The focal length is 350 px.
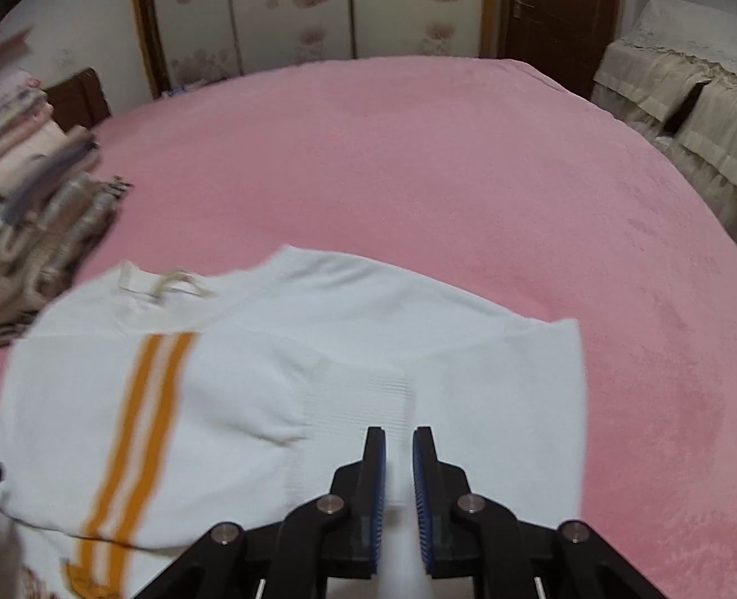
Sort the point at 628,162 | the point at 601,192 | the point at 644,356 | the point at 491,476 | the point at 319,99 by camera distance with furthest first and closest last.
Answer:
the point at 319,99 → the point at 628,162 → the point at 601,192 → the point at 644,356 → the point at 491,476

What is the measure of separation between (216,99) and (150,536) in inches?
44.78

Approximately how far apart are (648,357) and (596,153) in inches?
13.23

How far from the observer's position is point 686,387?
0.474 ft

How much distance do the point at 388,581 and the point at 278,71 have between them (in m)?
1.446

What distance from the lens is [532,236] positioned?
0.806 ft

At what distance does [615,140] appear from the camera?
0.403 metres

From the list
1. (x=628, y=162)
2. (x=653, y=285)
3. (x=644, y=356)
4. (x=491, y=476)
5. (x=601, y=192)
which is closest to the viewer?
(x=491, y=476)

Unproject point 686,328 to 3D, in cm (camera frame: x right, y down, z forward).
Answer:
(23.5, 1.1, 17.2)

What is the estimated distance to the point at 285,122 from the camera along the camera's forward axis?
0.515m

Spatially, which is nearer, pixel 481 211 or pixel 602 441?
pixel 602 441

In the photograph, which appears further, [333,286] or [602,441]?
[333,286]

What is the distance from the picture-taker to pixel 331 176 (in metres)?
0.340

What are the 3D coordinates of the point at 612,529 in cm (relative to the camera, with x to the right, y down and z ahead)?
(12.0, 11.0, 10.7)

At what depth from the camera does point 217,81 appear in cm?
164.2

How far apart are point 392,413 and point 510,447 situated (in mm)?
59

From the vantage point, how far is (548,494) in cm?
12.0

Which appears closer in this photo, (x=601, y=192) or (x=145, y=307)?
(x=145, y=307)

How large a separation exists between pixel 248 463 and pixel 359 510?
0.316ft

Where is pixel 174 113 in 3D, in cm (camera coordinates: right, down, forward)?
(-65.8, -64.9, 89.8)

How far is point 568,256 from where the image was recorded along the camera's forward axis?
228 mm

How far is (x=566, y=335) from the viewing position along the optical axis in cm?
17.2

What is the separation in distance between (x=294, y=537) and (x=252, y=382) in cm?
11.7
